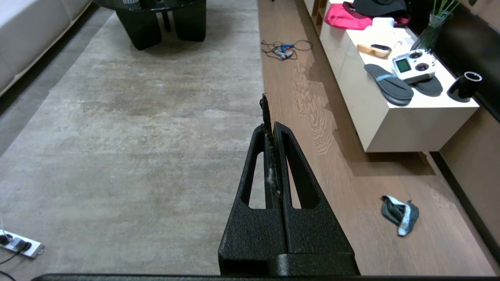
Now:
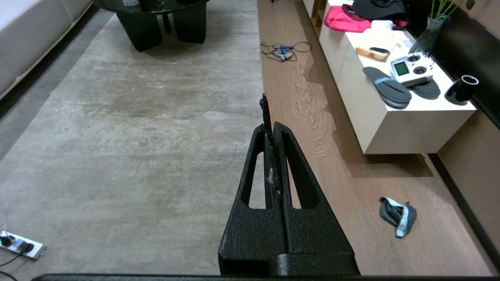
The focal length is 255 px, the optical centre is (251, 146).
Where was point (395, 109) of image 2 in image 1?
[397, 106]
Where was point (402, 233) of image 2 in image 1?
[404, 232]
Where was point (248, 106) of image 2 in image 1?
[248, 105]
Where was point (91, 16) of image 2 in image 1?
[90, 15]
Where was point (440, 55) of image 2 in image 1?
[442, 52]
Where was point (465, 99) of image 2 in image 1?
[468, 96]
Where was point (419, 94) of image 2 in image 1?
[421, 91]
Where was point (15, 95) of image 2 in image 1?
[14, 93]
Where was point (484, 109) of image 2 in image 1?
[487, 106]
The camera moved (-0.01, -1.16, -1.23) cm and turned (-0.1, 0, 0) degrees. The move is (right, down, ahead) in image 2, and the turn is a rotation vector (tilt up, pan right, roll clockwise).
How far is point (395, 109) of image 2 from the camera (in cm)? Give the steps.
In image 1: (397, 106)
Lens distortion: small
With the camera's turn undone = (397, 106) rotated by (0.1, 0, 0) degrees = (397, 106)
Shift in y = 106 - 109 = -3 px, too small to triangulate
Depth by eye ≈ 103.7 cm
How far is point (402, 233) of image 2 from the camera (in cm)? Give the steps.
In image 1: (404, 232)
Lens distortion: small
With the camera's turn undone = (404, 232) rotated by (0.1, 0, 0) degrees = (404, 232)
Shift in x = 404 - 402 = 2 px, too small to triangulate
Depth by eye ≈ 109.3 cm
